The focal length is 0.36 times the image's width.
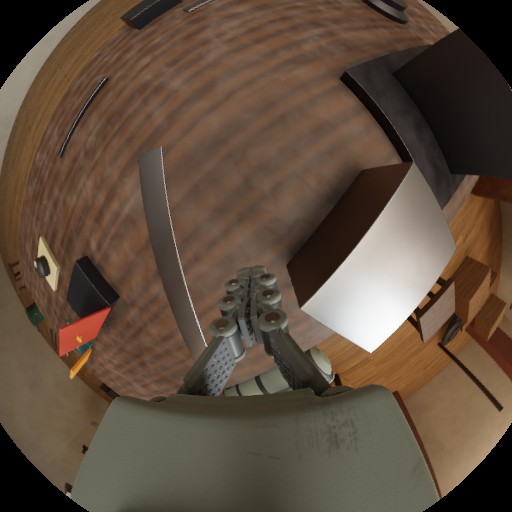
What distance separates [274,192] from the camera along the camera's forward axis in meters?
0.25

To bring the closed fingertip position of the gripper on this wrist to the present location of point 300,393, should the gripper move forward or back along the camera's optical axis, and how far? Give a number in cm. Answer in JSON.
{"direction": "back", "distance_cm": 10.9}

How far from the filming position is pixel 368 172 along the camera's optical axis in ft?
0.68

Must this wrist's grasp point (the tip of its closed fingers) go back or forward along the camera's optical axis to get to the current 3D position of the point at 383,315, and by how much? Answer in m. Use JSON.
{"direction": "forward", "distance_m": 0.031}

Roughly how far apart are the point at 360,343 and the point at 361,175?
0.770 feet

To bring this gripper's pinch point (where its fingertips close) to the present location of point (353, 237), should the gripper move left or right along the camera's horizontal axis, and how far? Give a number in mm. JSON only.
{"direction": "right", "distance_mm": 99}

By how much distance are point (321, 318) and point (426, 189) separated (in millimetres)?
186

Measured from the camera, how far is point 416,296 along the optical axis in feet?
0.56

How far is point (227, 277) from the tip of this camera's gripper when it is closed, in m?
0.16

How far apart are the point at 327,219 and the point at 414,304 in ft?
0.57

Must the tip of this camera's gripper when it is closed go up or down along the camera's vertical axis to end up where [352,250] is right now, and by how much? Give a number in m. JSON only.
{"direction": "up", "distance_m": 0.030}

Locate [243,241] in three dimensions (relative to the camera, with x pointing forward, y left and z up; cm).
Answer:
(27.9, 1.9, 2.2)

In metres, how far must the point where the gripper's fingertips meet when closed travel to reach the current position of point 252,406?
0.11

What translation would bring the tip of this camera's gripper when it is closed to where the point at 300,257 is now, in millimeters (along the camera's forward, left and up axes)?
(107, -65, 23)

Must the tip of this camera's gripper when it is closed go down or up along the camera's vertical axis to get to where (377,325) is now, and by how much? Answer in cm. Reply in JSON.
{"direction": "down", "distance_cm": 6.1}

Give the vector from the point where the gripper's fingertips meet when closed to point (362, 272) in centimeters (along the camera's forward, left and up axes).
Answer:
(1.3, -10.8, 0.9)

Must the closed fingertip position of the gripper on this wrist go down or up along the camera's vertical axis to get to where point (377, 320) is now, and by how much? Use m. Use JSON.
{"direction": "down", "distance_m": 0.053}

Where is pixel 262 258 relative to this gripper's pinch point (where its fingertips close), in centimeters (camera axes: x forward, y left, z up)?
(13.9, -1.3, 2.1)

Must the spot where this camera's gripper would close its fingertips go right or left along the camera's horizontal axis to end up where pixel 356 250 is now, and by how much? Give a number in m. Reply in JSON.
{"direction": "right", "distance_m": 0.096}

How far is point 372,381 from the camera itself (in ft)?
5.57
